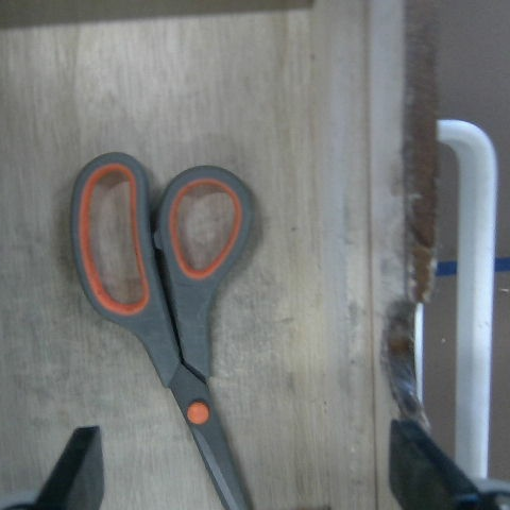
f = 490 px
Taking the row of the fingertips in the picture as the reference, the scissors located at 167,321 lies above it.
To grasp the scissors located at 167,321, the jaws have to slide left.
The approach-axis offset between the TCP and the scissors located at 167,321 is 0.057 meters.
